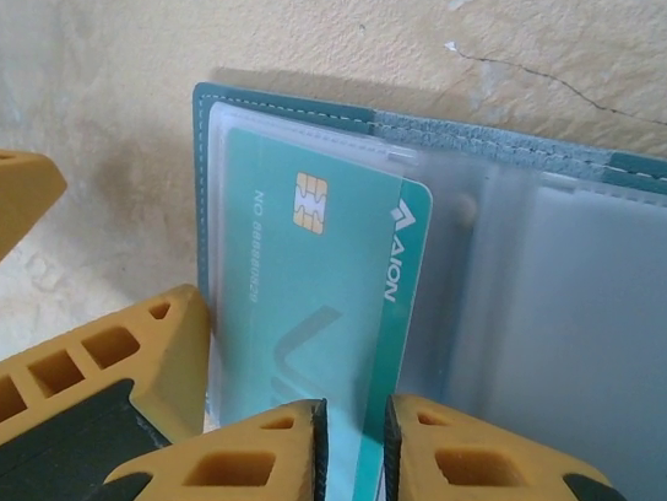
Query: How far into the scene is point <363, 252>, counting from the camera?
1: 9.1 centimetres
2: 5.2 centimetres
Result: 1: 9.1 centimetres
Query: Is point <579, 299> less than 17 centimetres away from where the picture was taken?
1: No
2: Yes
Result: 2: Yes
Query: Which one's nearer, the teal credit card @ <320, 284> or point <558, 111>?
1: the teal credit card @ <320, 284>
2: point <558, 111>
Result: 2: point <558, 111>
Query: Is point <605, 284> more than 3 centimetres from where the picture was taken?
1: Yes
2: No
Result: 1: Yes
Query: Which one is less deep in the scene, point <400, 69> or point <253, 265>?
1: point <253, 265>
2: point <400, 69>
Result: 2: point <400, 69>
